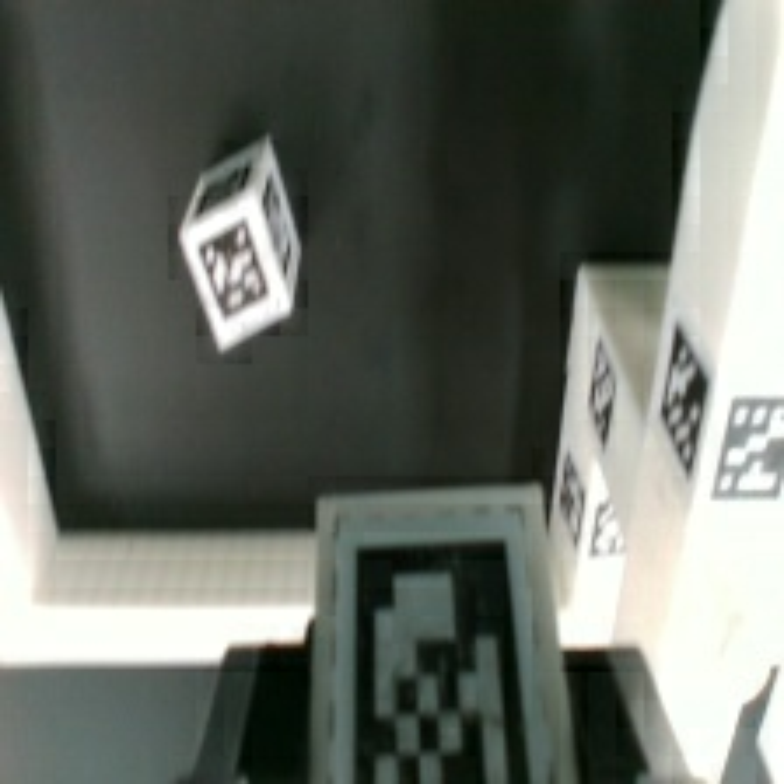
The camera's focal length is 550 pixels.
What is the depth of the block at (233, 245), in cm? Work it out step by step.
Physical span ≈ 4.4 cm
Edges: (185, 260), (296, 228)
Apparent span = √((296 - 185)² + (260 - 228)²) = 116 px
Depth = focal length · physical span / apparent span = 550 · 4.4 / 116 = 20.9 cm
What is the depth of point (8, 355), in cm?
24.0
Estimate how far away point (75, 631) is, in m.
0.268
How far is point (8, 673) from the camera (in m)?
0.312
